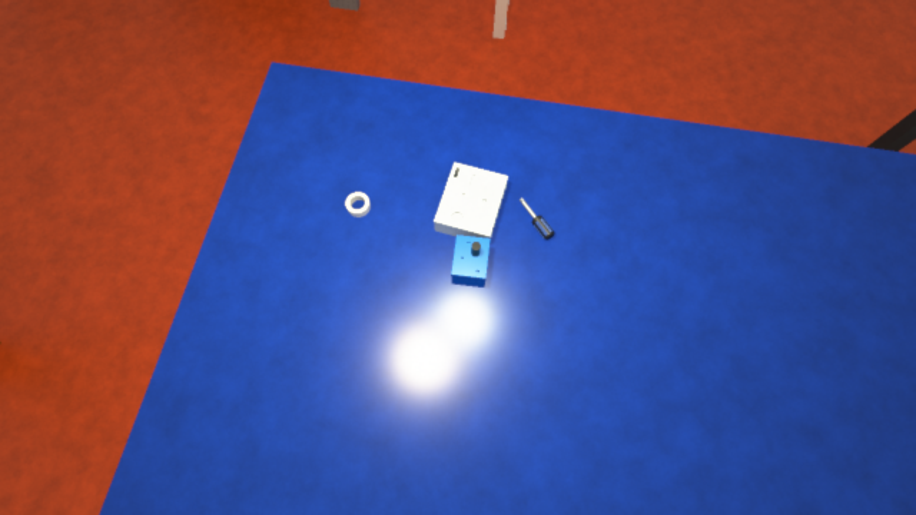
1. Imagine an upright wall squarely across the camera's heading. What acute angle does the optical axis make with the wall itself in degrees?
21°
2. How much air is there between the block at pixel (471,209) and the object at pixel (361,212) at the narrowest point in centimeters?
14.4 cm
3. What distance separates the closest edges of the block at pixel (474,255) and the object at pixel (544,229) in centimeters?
10.2 cm
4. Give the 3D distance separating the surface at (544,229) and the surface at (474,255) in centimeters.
16.4 cm
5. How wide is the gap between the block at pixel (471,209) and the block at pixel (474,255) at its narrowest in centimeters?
0.9 cm
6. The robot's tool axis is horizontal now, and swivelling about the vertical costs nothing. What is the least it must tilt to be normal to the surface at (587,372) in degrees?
90°
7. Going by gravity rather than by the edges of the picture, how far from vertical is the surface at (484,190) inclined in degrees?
90°
